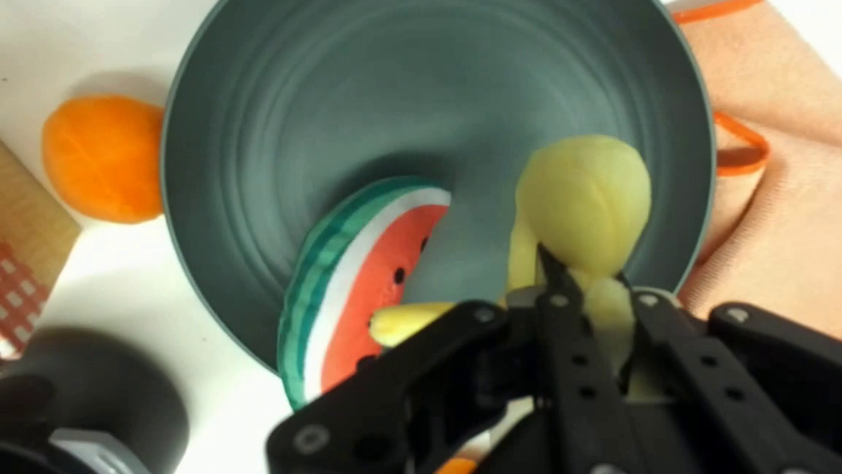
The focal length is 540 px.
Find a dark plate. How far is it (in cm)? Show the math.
Position in the image: (438, 72)
Edges: (167, 179), (696, 75)
Apparent size = sqrt((696 - 167)^2 + (179 - 75)^2) = 539 px
True size: about 23.3 cm
Depth = focal length * true size / apparent size = 540 * 23.3 / 539 = 23.3 cm
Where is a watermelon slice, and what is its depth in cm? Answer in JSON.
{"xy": [358, 284], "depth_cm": 20.0}
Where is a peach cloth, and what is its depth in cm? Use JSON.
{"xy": [824, 181], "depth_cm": 25.1}
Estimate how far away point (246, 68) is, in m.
0.230
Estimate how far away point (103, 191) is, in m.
0.221
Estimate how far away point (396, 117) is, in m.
0.258
